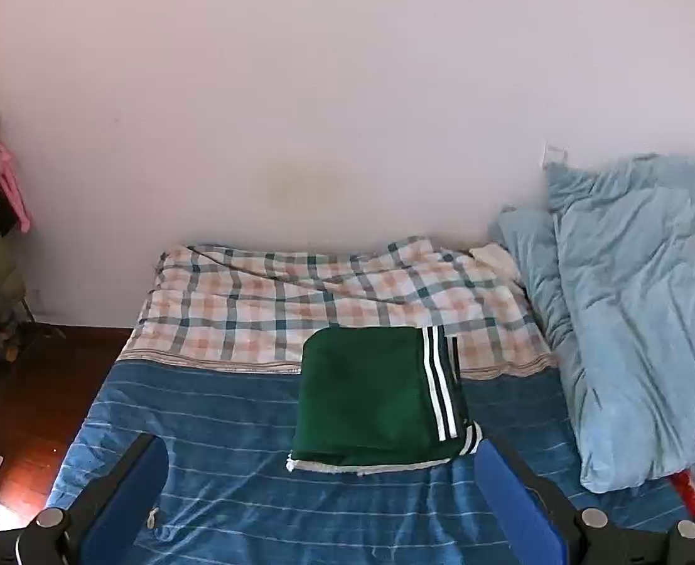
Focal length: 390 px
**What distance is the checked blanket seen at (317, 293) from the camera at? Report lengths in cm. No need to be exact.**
~106 centimetres.

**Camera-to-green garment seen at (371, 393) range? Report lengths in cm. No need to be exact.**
~68 centimetres.

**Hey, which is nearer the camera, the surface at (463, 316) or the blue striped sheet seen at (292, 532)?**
The blue striped sheet seen at (292, 532).

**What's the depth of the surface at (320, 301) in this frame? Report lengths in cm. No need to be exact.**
~104 centimetres.

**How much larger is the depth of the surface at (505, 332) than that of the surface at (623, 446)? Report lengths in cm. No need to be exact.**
~34 centimetres.

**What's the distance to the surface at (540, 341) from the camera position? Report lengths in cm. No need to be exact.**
~87 centimetres.

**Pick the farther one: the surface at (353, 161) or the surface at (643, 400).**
The surface at (353, 161).

